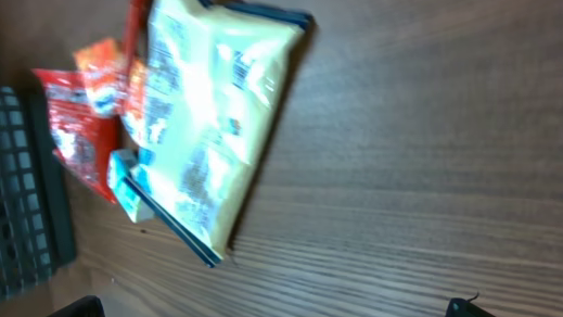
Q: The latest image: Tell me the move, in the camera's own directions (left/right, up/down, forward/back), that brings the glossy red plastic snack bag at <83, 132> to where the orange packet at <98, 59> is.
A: 0.038 m right, 0.071 m up and 0.043 m back.
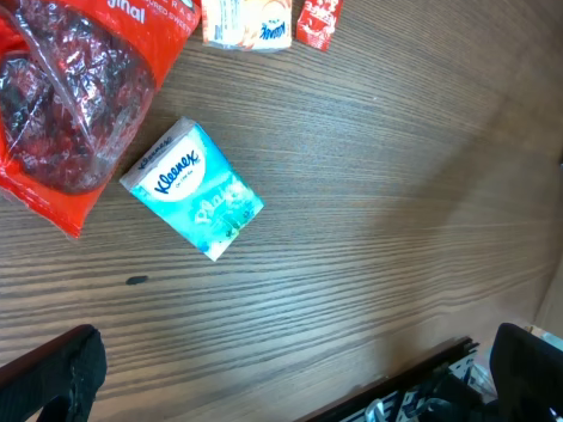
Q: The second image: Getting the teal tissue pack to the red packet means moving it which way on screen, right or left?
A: Right.
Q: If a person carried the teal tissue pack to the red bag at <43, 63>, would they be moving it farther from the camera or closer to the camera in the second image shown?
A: Closer.
